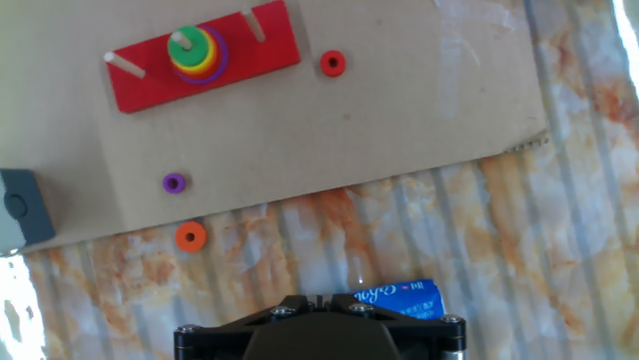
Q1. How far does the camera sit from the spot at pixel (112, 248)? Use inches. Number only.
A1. 17.8

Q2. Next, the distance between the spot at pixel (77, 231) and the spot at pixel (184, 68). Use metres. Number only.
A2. 0.197

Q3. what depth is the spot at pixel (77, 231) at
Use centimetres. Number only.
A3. 44.8

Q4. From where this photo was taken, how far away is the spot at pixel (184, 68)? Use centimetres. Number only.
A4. 39.8

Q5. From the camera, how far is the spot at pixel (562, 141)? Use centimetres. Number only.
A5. 43.7

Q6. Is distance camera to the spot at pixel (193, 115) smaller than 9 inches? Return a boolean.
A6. false

